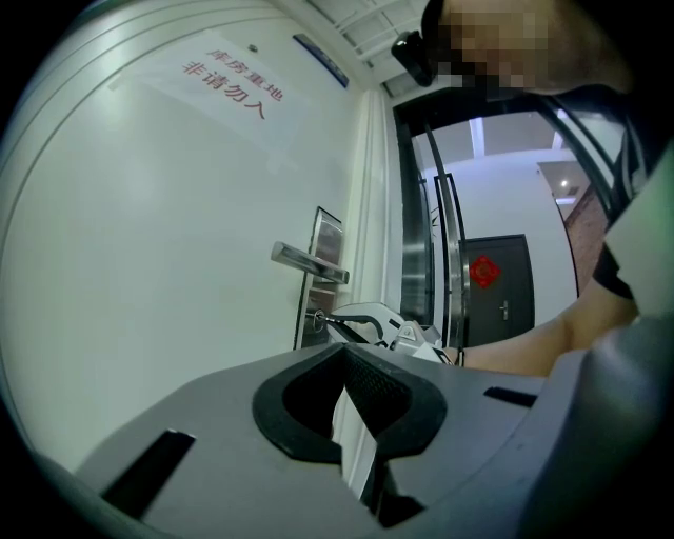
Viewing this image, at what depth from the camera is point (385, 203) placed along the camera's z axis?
1.353ft

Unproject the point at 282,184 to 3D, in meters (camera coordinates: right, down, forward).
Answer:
(-0.091, -0.135, 0.233)

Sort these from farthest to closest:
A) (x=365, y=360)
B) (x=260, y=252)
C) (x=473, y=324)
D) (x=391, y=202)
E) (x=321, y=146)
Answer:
1. (x=473, y=324)
2. (x=391, y=202)
3. (x=321, y=146)
4. (x=260, y=252)
5. (x=365, y=360)

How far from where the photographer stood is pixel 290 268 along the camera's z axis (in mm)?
238

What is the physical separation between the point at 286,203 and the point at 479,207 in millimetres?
4002

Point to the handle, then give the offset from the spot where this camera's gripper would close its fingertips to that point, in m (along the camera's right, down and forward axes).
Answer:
[309, 262], offset (-0.045, -0.060, 0.084)

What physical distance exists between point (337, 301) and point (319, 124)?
410 mm

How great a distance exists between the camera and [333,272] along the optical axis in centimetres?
23.2

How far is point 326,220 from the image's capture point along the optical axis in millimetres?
301

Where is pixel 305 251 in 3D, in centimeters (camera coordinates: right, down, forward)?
(-5.6, -2.8, 26.2)

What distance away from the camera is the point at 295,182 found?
0.824 ft

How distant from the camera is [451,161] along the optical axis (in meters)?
2.901

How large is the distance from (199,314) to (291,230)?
0.565ft

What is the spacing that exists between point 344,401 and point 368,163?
580 mm

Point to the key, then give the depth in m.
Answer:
[315,316], 0.257 m

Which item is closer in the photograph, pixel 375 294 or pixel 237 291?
pixel 237 291

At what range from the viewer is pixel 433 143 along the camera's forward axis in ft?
2.039

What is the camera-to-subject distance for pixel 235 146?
0.170 meters

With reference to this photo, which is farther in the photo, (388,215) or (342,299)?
(388,215)
